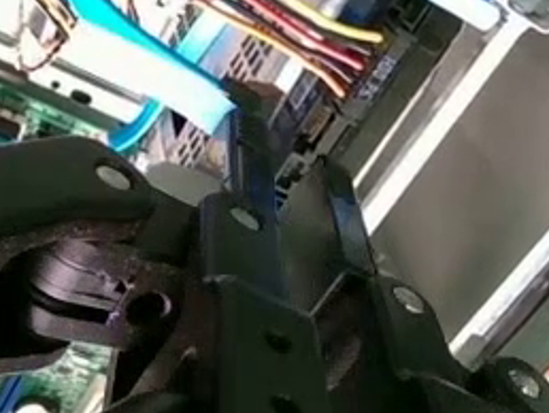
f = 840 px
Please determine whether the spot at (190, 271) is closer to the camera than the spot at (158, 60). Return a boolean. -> true
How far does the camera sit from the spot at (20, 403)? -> Around 41.3 centimeters.
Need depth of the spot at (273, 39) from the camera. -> 18.9 centimeters, roughly.
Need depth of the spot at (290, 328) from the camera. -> The camera is 9.8 centimeters from the spot at (290, 328).
